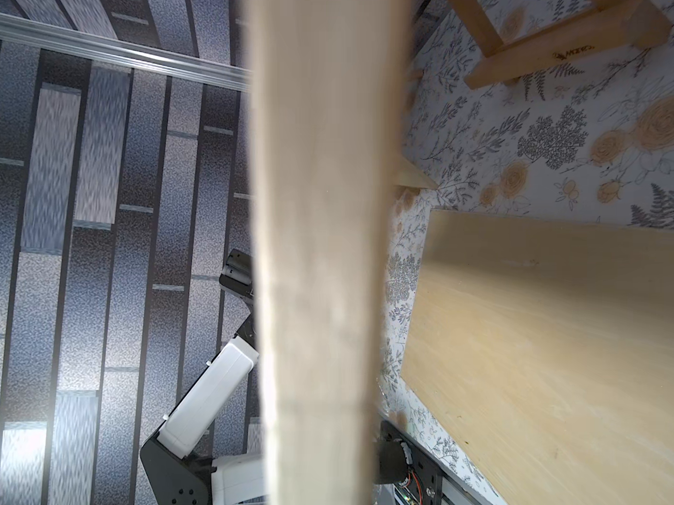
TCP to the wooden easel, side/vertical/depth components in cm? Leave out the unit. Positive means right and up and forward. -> [23, 14, 24]
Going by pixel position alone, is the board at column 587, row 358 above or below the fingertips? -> above
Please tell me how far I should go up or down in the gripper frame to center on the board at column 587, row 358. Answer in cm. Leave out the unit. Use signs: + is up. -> -11
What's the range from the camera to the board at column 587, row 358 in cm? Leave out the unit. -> 29
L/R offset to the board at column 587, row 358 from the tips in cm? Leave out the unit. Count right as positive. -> 24
